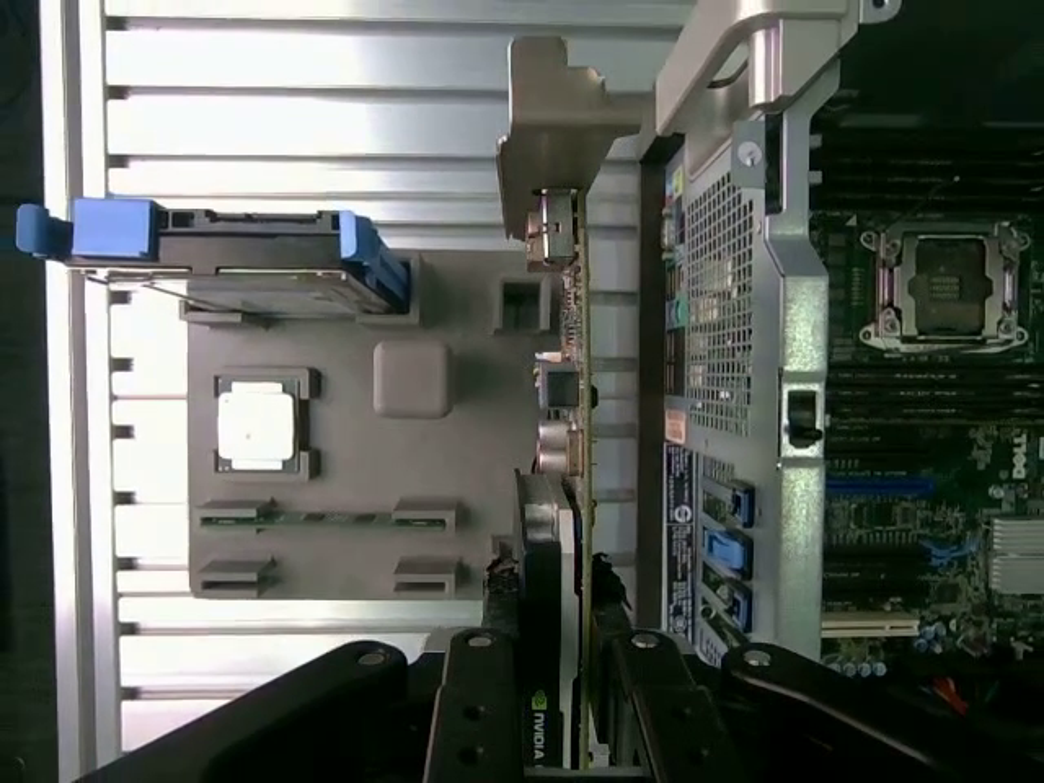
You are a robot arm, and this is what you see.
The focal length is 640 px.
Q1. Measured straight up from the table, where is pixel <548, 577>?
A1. approx. 0.245 meters

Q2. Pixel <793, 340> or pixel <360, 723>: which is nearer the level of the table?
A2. pixel <793, 340>

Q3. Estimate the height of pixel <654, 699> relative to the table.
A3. approx. 0.289 meters

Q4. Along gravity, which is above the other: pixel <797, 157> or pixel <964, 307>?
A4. pixel <797, 157>

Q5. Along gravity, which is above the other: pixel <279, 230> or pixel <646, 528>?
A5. pixel <279, 230>

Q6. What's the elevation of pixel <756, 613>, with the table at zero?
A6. approx. 0.136 meters

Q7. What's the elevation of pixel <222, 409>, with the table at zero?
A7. approx. 0.021 meters

